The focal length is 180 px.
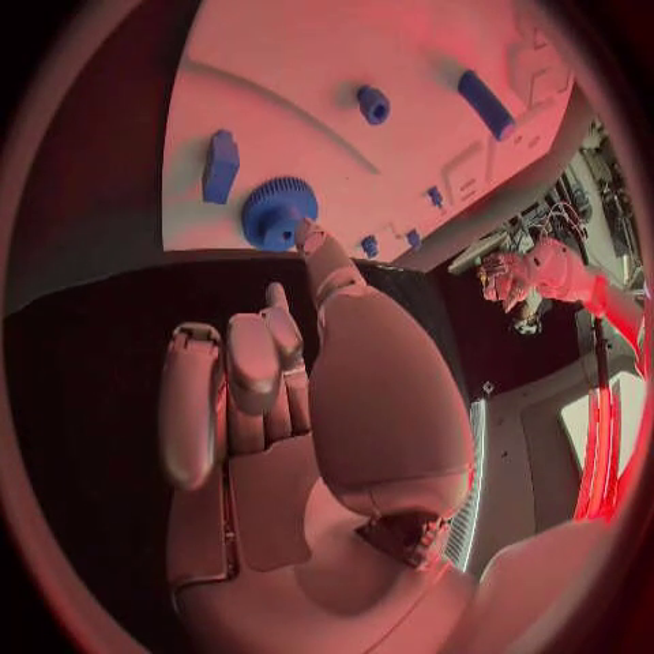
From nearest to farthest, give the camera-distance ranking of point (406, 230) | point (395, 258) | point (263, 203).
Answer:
point (263, 203)
point (406, 230)
point (395, 258)

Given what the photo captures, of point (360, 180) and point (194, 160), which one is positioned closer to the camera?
point (194, 160)

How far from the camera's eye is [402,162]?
0.12m

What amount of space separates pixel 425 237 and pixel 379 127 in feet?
0.94

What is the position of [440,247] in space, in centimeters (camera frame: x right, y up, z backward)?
(31.7, 17.3, -41.4)

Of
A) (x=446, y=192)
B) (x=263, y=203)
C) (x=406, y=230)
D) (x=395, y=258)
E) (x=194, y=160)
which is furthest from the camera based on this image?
(x=395, y=258)

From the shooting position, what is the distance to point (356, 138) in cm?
8.7

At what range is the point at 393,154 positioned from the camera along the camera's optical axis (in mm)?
111

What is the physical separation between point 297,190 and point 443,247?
0.48 m

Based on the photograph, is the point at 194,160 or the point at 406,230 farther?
the point at 406,230

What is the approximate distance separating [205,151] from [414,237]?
290 mm

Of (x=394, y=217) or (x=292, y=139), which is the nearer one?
(x=292, y=139)

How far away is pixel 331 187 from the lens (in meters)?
0.13

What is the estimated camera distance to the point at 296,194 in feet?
0.38

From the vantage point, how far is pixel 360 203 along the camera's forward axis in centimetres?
16.6

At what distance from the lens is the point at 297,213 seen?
12.8 cm

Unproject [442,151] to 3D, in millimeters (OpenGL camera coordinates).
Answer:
(111, 130, -118)

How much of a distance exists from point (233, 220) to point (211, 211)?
0.065 feet

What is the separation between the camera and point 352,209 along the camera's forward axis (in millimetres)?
170

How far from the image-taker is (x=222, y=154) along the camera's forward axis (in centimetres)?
6.2

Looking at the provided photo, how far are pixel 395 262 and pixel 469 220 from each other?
7.60 inches

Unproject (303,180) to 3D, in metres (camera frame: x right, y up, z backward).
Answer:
(-0.014, 0.087, -0.118)

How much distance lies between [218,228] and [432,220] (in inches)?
12.00
